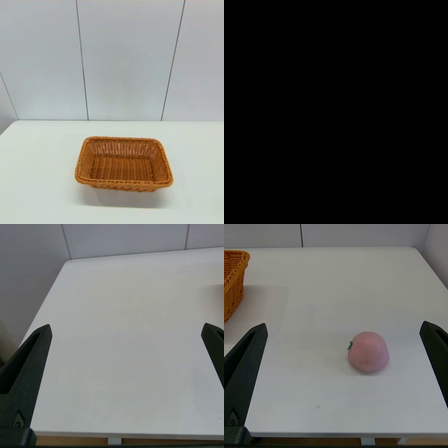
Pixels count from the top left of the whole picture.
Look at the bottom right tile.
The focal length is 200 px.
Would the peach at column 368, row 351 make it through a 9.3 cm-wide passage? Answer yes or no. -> Yes.
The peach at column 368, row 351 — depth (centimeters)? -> About 27.0 cm.
